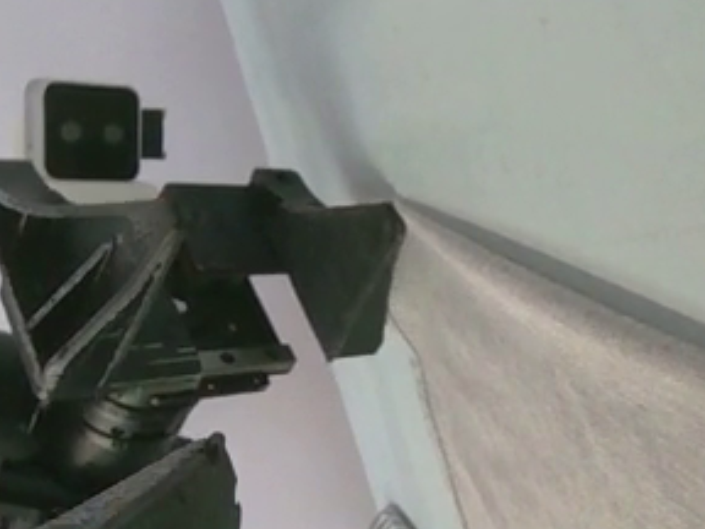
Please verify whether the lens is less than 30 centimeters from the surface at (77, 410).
No
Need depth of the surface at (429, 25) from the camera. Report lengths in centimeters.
28.4 centimeters
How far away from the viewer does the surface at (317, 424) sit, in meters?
0.899 meters
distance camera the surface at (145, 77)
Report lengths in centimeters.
82.9 centimeters
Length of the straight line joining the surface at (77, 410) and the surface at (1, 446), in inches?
1.4 inches
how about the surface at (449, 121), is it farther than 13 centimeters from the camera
Yes
